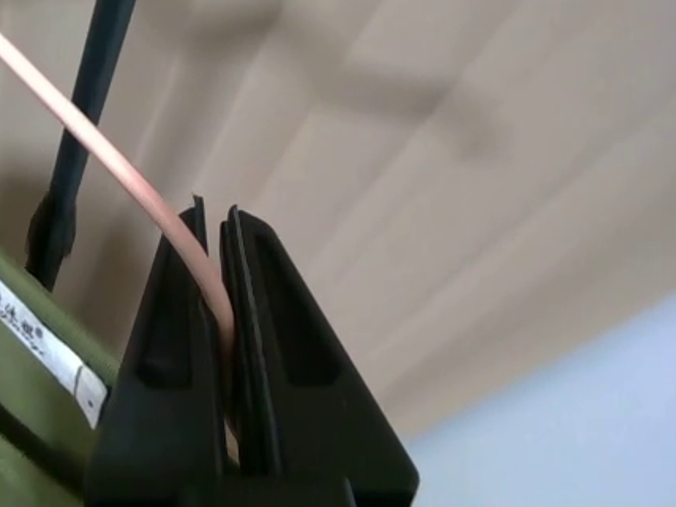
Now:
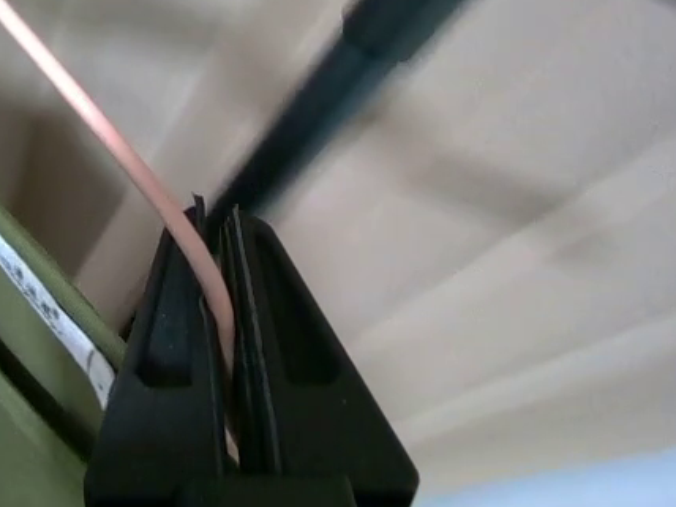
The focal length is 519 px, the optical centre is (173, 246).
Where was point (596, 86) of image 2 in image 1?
out of view
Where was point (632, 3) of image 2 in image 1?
out of view
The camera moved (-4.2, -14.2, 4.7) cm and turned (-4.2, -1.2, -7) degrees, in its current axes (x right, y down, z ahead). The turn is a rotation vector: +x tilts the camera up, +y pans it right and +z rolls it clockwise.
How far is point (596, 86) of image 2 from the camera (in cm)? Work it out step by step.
Same point in image 1: out of view, so can't triangulate
Depth ~ 32.4 cm
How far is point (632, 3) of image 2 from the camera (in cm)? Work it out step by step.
Same point in image 1: out of view, so can't triangulate
Depth ~ 27.9 cm
